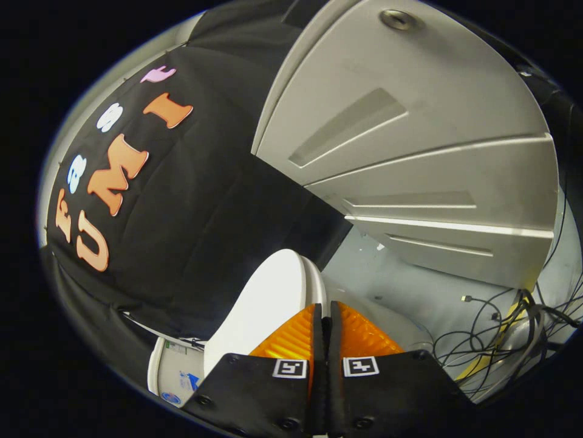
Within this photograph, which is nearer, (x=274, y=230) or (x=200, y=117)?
(x=200, y=117)

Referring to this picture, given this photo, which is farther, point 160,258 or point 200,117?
point 160,258

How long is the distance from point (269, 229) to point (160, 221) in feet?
2.144

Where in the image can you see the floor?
[393,286]

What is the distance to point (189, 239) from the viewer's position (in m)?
1.032

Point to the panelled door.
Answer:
(418, 158)

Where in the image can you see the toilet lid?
(263,298)

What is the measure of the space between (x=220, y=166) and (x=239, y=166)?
3.94 inches

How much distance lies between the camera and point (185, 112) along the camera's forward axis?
789mm

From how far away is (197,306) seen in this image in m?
1.217

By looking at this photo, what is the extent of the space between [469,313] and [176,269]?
138.8 cm

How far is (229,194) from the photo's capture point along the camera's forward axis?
1019 mm

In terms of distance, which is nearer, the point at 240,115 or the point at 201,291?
the point at 240,115

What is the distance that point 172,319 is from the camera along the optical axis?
1.180 meters

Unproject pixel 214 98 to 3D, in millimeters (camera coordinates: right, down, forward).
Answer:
(-438, -712, 803)

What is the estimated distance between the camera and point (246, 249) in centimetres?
116.4

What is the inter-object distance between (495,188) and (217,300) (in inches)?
60.02

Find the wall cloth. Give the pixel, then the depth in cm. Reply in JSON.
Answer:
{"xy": [199, 201], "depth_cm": 98.2}

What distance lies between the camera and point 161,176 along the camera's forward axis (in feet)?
2.829

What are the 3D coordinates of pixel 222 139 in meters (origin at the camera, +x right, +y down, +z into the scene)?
(-0.367, -0.459, 0.904)

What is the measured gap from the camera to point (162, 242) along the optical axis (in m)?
0.980
